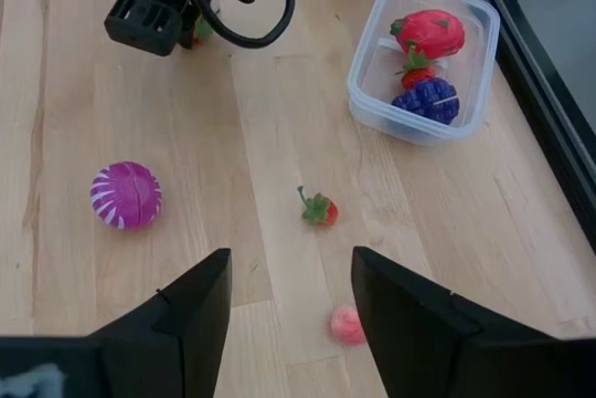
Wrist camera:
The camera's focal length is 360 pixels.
[request] To bring the magenta-striped ball toward the red fruit seen at (427, 31), should the gripper drag it leftward in the image?
[reply] no
[request] With the camera looking straight north, which compass direction, east or west, leads from the magenta-striped ball toward the small strawberry seen at (319, 213)?
[reply] east
[request] After rotating the image 180 degrees, does the red fruit seen at (427, 31) appear to the left of the small strawberry seen at (319, 213)?
[reply] yes
